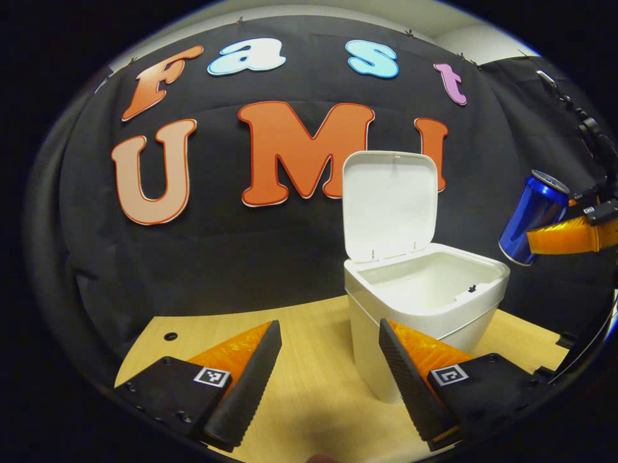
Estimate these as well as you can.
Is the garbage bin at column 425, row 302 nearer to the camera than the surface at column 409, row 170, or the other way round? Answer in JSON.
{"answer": "surface at column 409, row 170"}
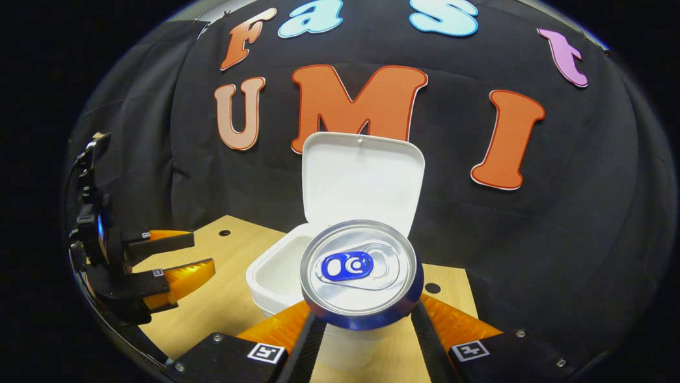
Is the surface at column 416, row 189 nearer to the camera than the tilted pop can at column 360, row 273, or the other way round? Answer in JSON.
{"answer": "tilted pop can at column 360, row 273"}
